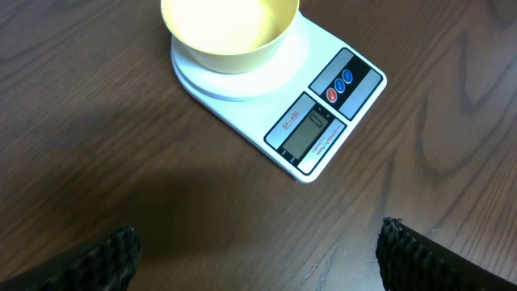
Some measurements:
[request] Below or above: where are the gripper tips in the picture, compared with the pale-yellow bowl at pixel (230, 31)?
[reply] In the picture, the gripper tips are below the pale-yellow bowl at pixel (230, 31).
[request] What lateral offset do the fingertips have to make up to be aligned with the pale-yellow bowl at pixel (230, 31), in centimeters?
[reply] The lateral move that lines the hand up with the pale-yellow bowl at pixel (230, 31) is 2.9 cm left.
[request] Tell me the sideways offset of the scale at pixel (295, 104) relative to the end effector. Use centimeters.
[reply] Measured sideways from the fingers, the position of the scale at pixel (295, 104) is 3.5 cm right.
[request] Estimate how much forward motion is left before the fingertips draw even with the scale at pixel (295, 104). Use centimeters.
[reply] Measured along the approach axis, the fingertips are short of the scale at pixel (295, 104) by 18.0 cm.
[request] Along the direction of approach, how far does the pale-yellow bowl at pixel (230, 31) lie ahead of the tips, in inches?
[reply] The gripper's remaining advance to be level with the pale-yellow bowl at pixel (230, 31) is 8.4 in.
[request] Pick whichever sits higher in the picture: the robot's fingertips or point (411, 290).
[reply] In the picture, the robot's fingertips appear higher than point (411, 290).
